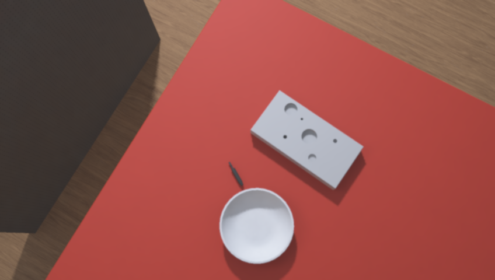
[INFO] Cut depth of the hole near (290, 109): 0.6cm
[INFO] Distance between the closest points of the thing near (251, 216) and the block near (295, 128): 6.7cm
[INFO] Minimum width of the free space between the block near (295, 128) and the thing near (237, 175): 6.5cm
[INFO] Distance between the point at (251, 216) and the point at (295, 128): 17.0cm
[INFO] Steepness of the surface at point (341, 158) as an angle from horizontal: 0 degrees
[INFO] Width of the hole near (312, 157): 1.4cm
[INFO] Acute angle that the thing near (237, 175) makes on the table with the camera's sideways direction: 60 degrees
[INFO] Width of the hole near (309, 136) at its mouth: 2.8cm
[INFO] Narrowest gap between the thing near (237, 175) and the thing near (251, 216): 2.0cm
